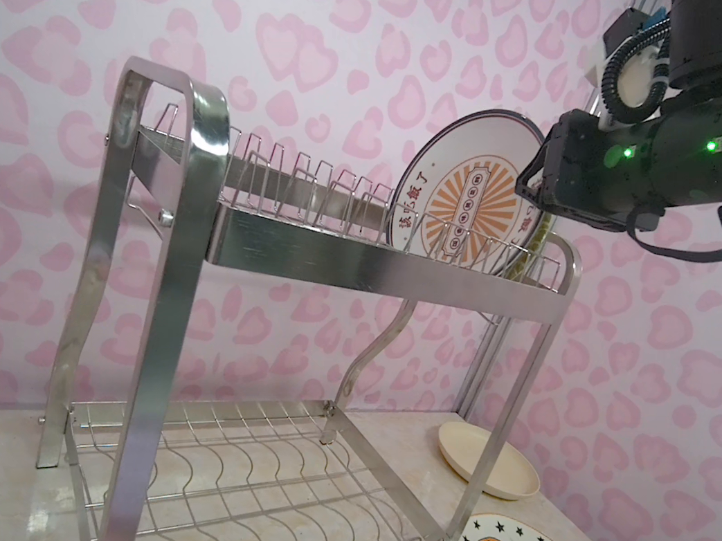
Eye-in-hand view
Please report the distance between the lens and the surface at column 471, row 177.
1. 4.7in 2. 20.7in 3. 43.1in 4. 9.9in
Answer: 2.
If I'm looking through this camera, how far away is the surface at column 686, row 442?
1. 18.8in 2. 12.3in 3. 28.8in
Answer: 3.
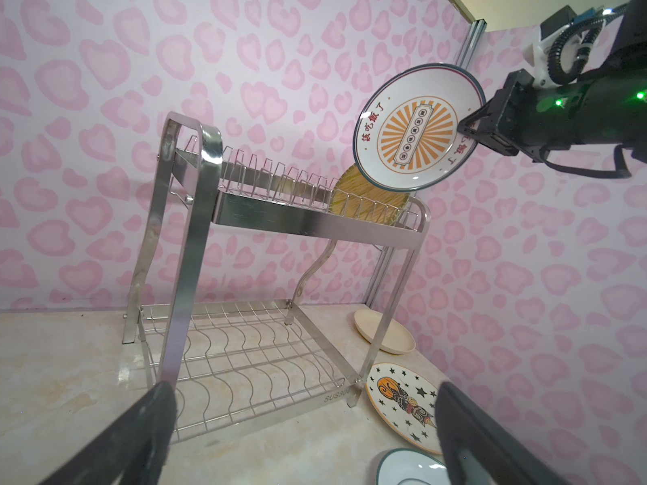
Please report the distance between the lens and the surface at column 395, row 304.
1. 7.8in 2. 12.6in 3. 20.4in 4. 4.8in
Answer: 3.
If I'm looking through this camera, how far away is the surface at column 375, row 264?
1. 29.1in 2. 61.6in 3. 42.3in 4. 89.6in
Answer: 3.
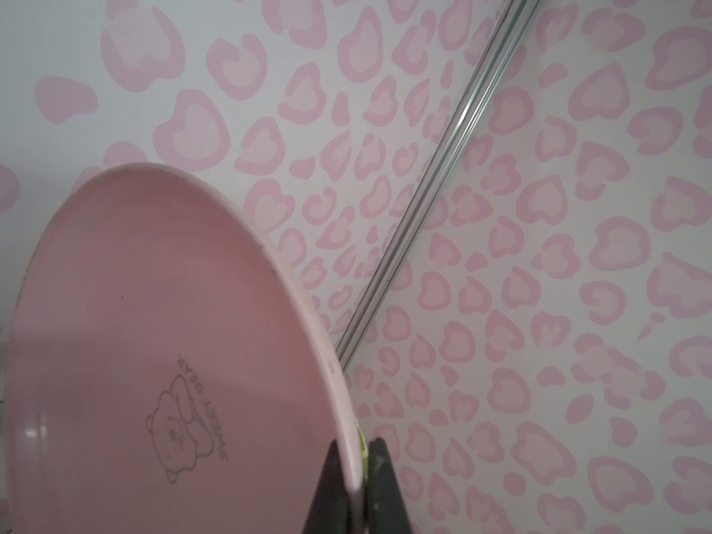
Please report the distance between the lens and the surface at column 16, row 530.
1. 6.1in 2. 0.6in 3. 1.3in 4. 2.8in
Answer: 1.
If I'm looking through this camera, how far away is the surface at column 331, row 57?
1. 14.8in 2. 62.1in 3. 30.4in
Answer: 1.
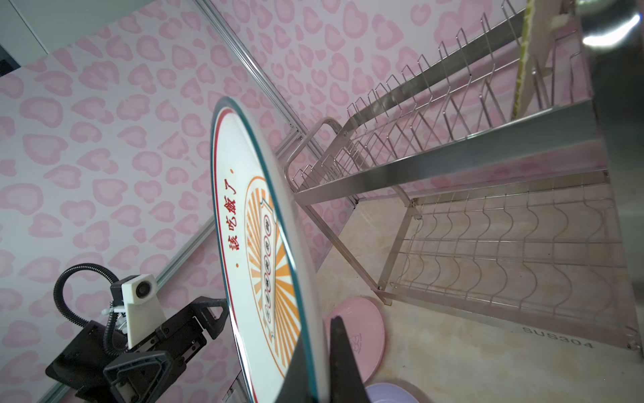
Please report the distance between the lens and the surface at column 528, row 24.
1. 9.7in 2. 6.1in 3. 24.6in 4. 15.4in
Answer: 2.
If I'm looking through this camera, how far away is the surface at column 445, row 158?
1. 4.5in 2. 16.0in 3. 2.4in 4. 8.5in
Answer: 4.
